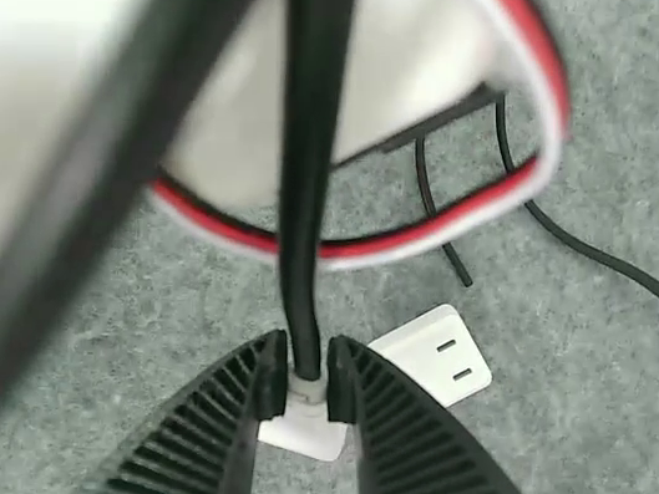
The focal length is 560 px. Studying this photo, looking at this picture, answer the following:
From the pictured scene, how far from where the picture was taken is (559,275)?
225 millimetres

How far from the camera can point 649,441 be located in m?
0.231

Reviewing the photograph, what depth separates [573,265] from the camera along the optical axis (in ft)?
0.741

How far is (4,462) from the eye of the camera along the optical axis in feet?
0.682

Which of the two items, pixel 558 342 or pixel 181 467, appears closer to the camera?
pixel 181 467

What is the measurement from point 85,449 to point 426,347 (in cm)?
13.3

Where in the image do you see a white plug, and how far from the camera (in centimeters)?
(298, 434), 13.1 centimeters

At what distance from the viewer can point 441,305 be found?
221 mm

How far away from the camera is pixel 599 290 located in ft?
0.745

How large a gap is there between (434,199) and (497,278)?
4.1 centimetres

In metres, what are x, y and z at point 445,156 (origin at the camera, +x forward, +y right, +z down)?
(0.220, 0.045, -0.036)

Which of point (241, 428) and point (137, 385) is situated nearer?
point (241, 428)

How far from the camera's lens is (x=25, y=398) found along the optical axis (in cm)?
20.8

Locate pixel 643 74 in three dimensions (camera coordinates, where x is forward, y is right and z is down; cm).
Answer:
(22.7, 12.8, -7.0)

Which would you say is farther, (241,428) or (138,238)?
(138,238)

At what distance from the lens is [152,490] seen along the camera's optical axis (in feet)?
0.273

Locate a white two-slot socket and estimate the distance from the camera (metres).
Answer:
(437, 352), 0.216 metres

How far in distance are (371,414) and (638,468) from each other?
0.187 m

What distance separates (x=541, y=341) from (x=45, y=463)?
0.196 meters
